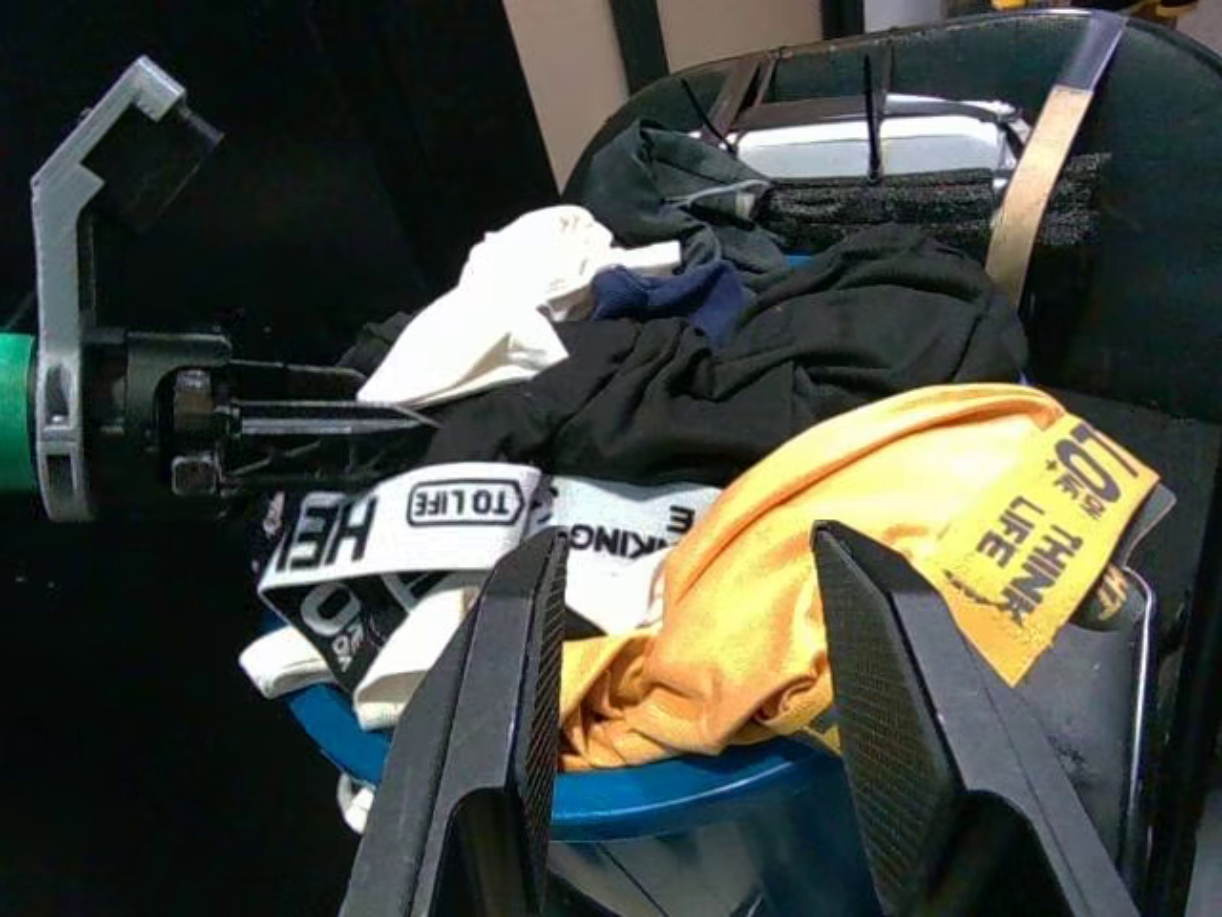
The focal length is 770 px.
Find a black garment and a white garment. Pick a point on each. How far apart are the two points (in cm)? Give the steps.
Black garment: pixel (888, 314), depth ≈ 27.0 cm
White garment: pixel (485, 335), depth ≈ 29.9 cm
Difference across the image ≈ 14.6 cm
Depth difference = 29.9 - 27.0 = 2.9 cm
Straight-line distance = √(difference across the image² + depth difference²) = √(14.6² + 2.9²) = 14.9 cm
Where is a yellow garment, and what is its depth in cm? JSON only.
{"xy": [978, 478], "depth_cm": 20.3}
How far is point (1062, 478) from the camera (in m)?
0.210
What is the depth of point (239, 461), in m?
0.234
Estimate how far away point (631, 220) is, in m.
0.381
